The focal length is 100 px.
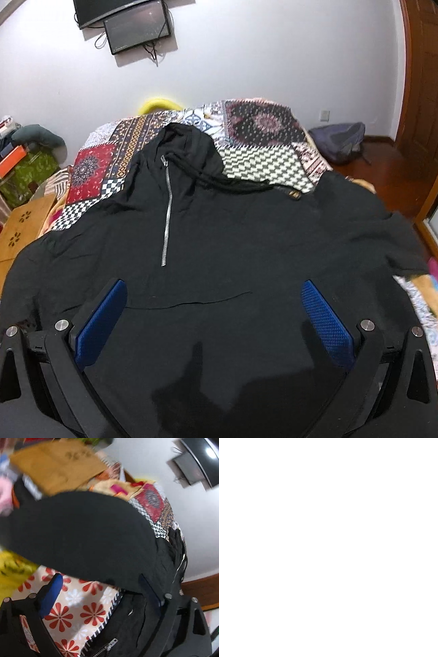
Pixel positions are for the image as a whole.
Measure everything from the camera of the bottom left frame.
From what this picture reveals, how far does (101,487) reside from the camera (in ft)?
1.191

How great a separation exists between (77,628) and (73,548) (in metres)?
0.124

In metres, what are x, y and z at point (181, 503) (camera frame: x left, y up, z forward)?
(-0.993, 0.592, 1.056)

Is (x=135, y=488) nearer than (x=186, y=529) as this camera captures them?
Yes

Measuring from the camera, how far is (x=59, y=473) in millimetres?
270

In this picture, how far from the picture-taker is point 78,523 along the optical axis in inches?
6.84

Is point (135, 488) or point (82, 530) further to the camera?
point (135, 488)

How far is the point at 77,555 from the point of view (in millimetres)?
158

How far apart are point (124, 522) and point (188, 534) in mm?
1635

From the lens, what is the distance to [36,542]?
129mm

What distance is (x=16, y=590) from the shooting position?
0.089m

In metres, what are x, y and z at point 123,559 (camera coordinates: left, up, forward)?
(-0.027, -0.024, 0.197)

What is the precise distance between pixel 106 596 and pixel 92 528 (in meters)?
0.123

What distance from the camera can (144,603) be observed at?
0.659ft

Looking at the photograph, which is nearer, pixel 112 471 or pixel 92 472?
pixel 92 472

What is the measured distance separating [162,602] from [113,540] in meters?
0.146

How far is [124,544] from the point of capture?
0.678ft
